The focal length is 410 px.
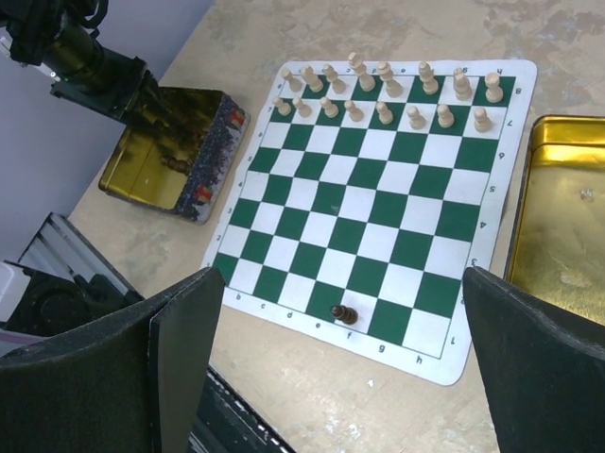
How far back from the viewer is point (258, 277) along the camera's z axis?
1.578 ft

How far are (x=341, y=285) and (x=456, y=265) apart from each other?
0.12 metres

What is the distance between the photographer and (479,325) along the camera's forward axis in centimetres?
12.6

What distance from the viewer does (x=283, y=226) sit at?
1.599 feet

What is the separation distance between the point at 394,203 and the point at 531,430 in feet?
1.13

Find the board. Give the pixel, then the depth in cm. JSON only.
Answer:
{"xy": [363, 226], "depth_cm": 43.4}

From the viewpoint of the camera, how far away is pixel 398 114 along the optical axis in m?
0.46

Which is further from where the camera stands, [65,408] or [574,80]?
[574,80]

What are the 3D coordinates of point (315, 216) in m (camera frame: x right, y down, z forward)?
(0.015, -0.011, 0.469)

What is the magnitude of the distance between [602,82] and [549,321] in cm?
38.9

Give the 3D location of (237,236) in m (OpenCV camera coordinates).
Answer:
(-0.078, 0.012, 0.517)

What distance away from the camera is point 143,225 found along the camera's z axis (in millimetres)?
614

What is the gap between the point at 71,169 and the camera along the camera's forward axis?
0.72 metres

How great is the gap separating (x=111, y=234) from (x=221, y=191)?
0.21m

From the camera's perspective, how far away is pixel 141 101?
1.785 ft

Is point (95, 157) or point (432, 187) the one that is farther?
point (95, 157)

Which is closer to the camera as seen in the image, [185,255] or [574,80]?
[574,80]

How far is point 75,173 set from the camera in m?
0.73
